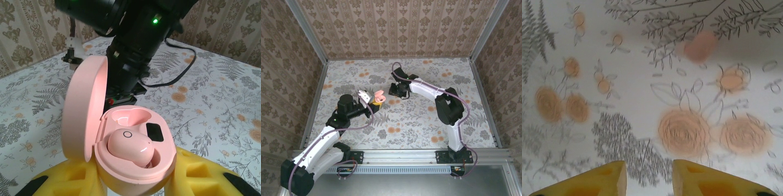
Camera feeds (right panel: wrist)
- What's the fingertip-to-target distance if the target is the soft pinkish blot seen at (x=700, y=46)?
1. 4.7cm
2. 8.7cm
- 2. 8.7cm
